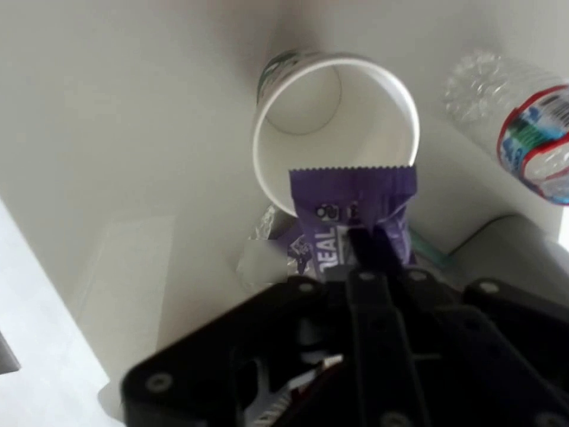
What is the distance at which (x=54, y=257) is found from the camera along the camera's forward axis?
37.1cm

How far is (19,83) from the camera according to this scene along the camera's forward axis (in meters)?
0.301

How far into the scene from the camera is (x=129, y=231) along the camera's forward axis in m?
0.370

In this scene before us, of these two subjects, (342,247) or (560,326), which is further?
(342,247)

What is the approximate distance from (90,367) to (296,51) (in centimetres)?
36.3

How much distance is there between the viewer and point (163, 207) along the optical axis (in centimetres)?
36.3

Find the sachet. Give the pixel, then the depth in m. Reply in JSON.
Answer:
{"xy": [349, 187], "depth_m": 0.163}

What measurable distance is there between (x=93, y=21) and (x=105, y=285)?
22.1cm

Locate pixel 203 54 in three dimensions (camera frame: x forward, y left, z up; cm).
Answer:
(31.0, 5.7, 11.3)

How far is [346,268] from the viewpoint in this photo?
0.149 meters

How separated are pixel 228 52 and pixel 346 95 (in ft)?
0.307

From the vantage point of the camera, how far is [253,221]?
38.2 centimetres

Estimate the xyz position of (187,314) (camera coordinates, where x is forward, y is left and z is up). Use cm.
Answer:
(42.3, 9.4, -9.8)

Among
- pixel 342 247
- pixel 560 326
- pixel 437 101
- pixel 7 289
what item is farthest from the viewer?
pixel 7 289

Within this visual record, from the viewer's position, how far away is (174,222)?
0.371 m

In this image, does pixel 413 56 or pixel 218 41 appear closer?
pixel 218 41

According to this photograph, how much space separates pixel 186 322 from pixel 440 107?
305 millimetres

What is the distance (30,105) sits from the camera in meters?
0.309
